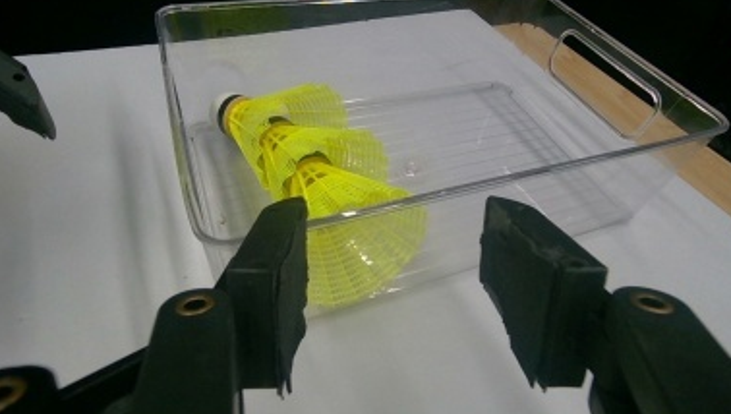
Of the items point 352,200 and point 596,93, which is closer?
point 352,200

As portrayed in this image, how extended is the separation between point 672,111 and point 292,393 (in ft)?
0.816

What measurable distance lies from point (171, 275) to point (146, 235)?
0.029 metres

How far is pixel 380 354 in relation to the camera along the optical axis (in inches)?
7.52

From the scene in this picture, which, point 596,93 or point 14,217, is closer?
point 14,217

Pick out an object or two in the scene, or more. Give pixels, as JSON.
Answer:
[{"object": "bin wall", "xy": [490, 188]}]

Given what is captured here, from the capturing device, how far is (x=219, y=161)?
25.2 cm

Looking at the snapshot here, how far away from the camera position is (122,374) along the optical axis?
6.1 cm

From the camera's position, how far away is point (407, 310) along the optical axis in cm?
20.7

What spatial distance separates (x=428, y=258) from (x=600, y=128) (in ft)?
0.723

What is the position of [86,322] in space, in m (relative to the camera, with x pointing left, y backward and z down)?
(0.123, -0.182, 0.051)

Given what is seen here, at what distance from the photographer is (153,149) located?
0.252 meters

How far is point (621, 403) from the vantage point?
6.4 cm

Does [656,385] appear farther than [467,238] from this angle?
No

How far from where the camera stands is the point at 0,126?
24.7 cm

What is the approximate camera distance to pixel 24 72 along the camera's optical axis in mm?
136

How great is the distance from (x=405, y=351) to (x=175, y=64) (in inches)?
7.18

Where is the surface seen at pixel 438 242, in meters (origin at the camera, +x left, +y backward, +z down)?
(-0.032, -0.185, 0.016)
